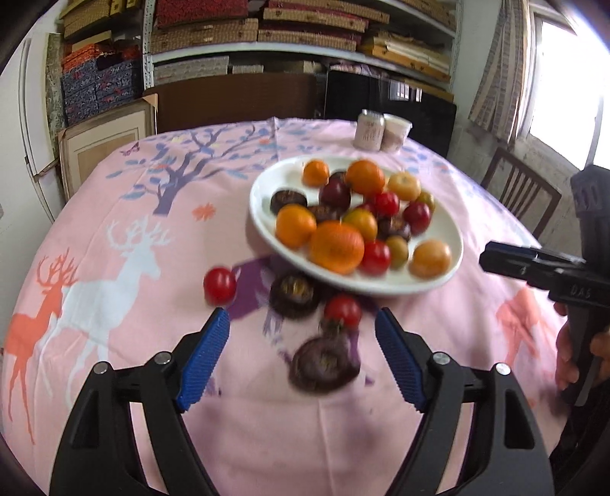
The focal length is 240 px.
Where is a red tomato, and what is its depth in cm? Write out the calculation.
Position in the image: (219, 285)
Opposite edges: (202, 285), (237, 288)
Size in pixels = sqrt((237 - 202)**2 + (288 - 285)**2) = 35 px
Actual size ~ 2.8 cm
Depth = focal length * actual size / size in pixels = 240 * 2.8 / 35 = 19.2 cm
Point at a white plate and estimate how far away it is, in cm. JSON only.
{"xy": [453, 263], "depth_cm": 20.5}
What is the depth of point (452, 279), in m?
0.230
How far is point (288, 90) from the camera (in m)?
1.006
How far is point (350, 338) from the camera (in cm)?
17.3
